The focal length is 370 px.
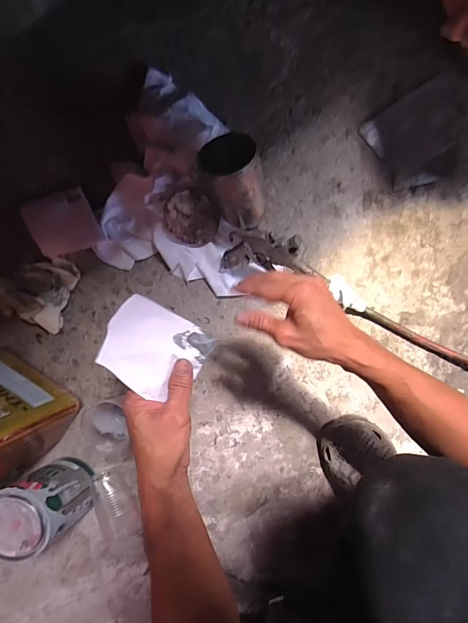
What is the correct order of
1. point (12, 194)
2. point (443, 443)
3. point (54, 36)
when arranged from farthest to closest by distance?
point (12, 194) → point (54, 36) → point (443, 443)

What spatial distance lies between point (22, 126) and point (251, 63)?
0.367 m

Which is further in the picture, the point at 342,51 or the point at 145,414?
the point at 342,51

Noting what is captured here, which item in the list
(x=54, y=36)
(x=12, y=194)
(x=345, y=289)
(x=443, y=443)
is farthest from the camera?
(x=12, y=194)

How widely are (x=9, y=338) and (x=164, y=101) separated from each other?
44.8cm

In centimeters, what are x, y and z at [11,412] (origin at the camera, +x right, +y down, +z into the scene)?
(-28.8, 13.9, 52.1)

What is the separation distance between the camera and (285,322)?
1.258 ft

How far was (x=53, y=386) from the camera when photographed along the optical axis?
2.075 feet

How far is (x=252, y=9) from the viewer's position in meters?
0.611

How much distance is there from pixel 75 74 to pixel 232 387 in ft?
1.743

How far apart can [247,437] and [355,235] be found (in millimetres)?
380

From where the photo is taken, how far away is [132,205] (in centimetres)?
61.8

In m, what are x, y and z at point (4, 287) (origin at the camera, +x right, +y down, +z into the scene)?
(-0.348, -0.029, 0.638)

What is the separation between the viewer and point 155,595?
0.334 metres

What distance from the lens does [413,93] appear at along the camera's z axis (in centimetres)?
57.5

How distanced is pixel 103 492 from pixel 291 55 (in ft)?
2.414

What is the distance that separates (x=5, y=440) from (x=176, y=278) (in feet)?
1.043

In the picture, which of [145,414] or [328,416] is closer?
[145,414]

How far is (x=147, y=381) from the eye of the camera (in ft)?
1.239

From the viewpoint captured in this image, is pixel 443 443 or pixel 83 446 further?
pixel 83 446

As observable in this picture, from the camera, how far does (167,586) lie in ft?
1.085

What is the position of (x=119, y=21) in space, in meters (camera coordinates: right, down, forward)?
(-0.158, -0.411, 0.620)

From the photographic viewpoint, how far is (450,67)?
553mm
